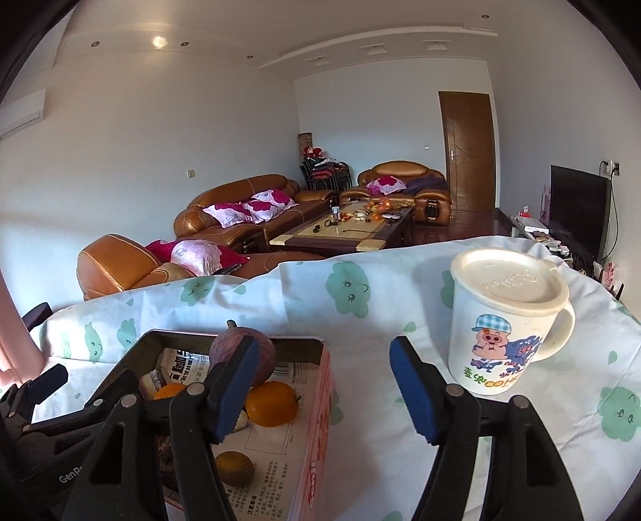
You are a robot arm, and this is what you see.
> Which is more close to camera, the surface at 222,423 or the surface at 209,85? Format: JSON
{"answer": "surface at 222,423"}
> I need to know which is nearer the camera, the surface at 271,124 or the surface at 357,377. Format: JSON
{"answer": "surface at 357,377"}
> Distance of the surface at 361,122 from the lens (cm)? Round it. Format: JSON
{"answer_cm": 364}
> please estimate depth for the surface at 326,248
Answer in cm. Round it. Format: JSON
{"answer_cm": 147}
> From this vantage point, how far off is the surface at 468,410 (cm)? Round it. Format: JSON
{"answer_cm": 6}
> In the actual world, the surface at 326,248 is how far from the surface at 468,410 (cm)? Round it. Format: JSON
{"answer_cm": 142}
> Quick check: how far is the surface at 209,85 from the surface at 271,124 (cm)? Round it. Format: JSON
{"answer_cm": 135}
